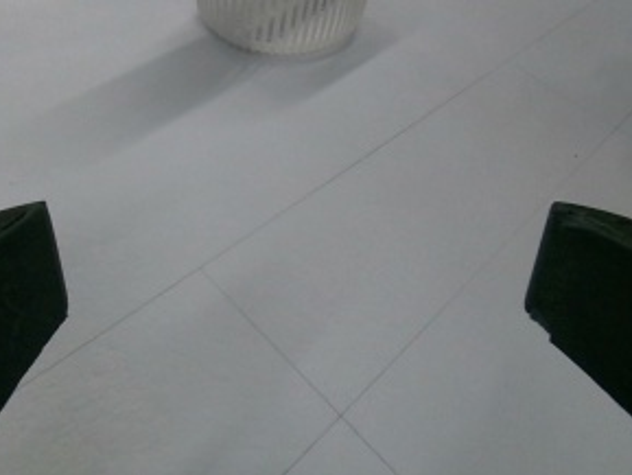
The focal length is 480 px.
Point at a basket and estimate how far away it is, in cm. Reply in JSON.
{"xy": [281, 22], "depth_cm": 30.3}
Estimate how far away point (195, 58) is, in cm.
31.6
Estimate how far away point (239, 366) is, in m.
0.204
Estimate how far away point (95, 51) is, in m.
0.306
